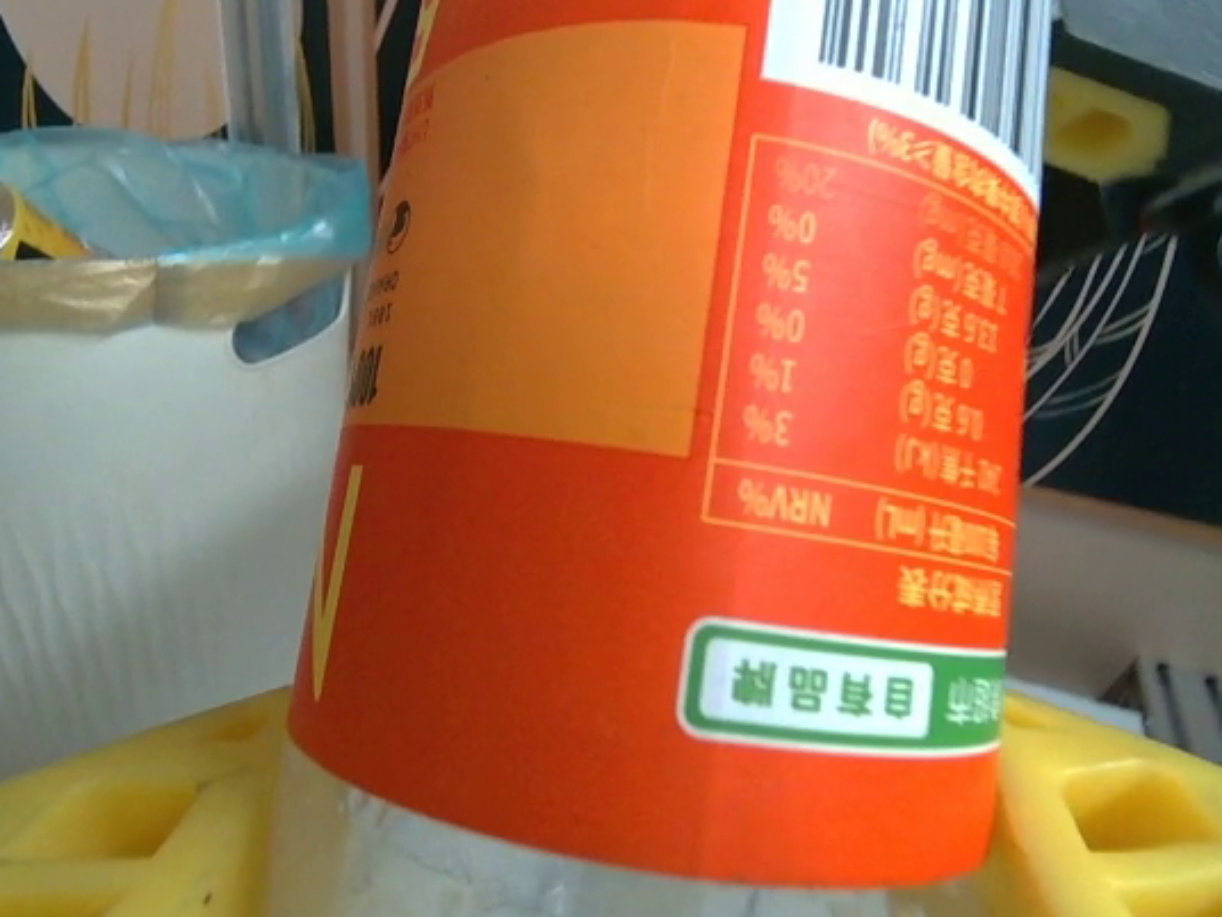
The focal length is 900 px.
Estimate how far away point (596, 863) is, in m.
0.05
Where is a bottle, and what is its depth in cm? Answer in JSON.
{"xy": [655, 660], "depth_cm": 5.4}
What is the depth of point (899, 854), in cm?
6.0
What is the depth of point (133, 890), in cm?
5.8
